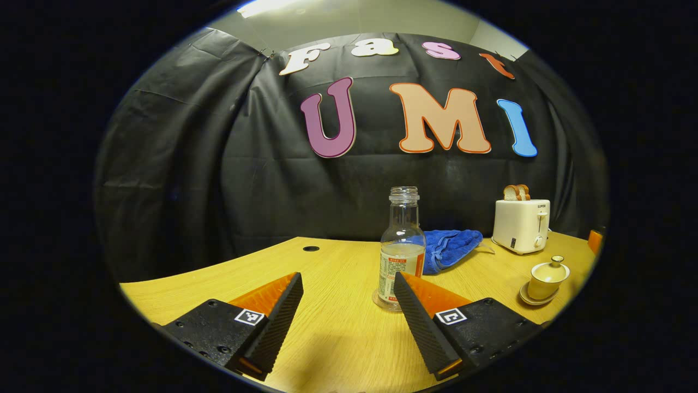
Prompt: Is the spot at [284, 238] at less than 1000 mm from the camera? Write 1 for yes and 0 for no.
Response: 1

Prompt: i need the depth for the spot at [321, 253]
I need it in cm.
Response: Around 47.3 cm.

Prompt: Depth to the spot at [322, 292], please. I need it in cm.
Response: Approximately 26.4 cm.

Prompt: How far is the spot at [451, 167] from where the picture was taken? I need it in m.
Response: About 0.480 m from the camera.

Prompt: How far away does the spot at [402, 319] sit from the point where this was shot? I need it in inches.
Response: That's 6.9 in.

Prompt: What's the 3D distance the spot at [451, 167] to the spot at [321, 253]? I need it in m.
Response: I'd say 0.498 m.

